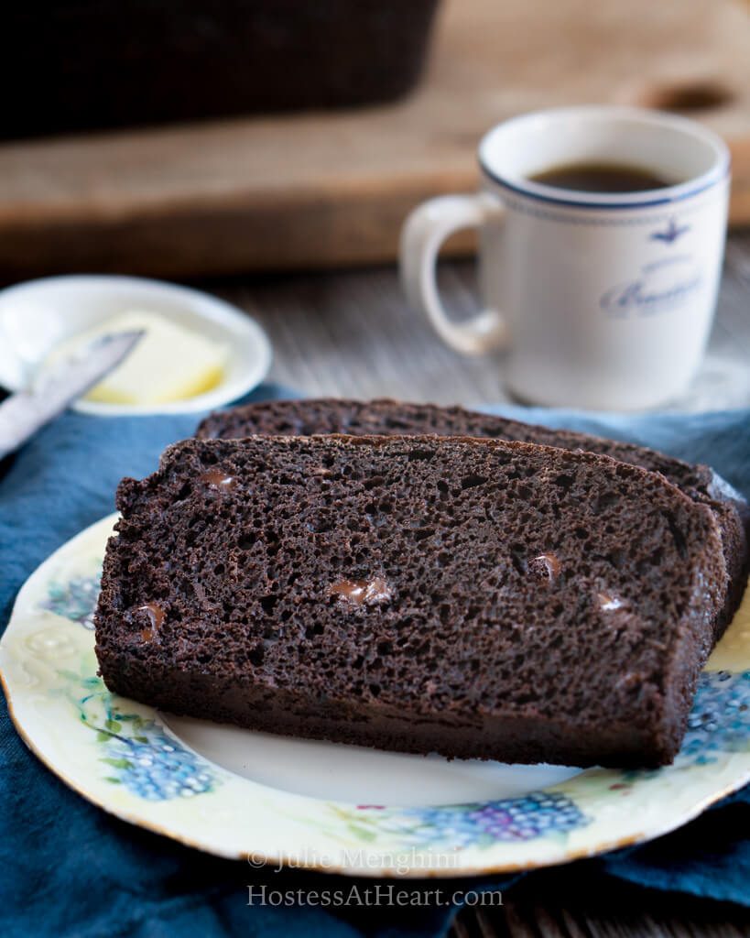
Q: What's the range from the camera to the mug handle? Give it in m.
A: 0.572 metres
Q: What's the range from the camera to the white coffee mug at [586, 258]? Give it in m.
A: 0.541 metres
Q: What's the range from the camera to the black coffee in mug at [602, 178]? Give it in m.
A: 0.575 metres
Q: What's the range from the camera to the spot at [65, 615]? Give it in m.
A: 0.449 metres
